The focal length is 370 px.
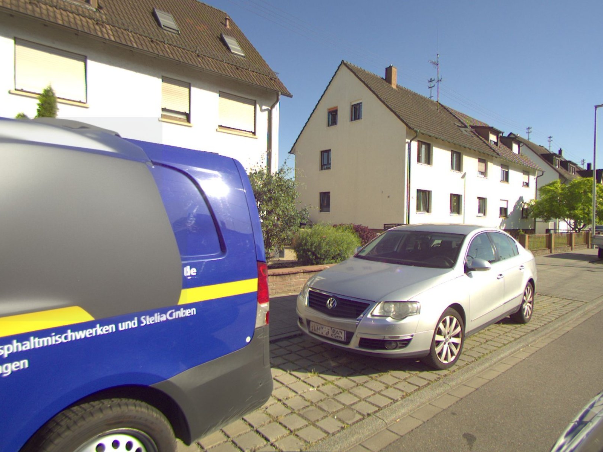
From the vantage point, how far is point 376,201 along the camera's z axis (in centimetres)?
2175

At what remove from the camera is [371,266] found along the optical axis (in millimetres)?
4460

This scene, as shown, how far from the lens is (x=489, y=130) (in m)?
29.8

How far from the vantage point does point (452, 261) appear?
435 centimetres

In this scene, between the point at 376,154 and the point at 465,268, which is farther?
the point at 376,154

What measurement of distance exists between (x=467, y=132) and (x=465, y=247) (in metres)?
25.1

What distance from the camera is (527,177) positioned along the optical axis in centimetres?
3309

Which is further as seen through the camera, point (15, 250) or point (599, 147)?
point (599, 147)

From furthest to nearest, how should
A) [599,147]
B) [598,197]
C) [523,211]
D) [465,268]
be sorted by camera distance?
[523,211] > [598,197] > [599,147] > [465,268]

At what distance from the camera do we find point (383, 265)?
442 cm

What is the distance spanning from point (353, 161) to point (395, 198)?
12.5 feet

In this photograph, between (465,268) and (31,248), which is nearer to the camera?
(31,248)

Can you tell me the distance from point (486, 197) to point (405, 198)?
35.4 feet

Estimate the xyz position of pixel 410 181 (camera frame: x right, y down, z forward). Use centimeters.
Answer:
(592, -231, 2042)

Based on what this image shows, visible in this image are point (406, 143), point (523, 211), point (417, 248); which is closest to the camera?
point (417, 248)

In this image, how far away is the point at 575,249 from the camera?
64.6 ft

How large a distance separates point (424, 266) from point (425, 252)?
1768 millimetres

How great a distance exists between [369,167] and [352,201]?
2290 millimetres

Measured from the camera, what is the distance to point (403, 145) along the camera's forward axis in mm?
20363

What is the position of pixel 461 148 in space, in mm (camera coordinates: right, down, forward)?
(10410, -4824, 24426)

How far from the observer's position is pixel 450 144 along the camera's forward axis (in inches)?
920

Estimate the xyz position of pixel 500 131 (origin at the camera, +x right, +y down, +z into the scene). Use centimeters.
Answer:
(1647, -753, 3106)

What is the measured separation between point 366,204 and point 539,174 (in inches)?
1171
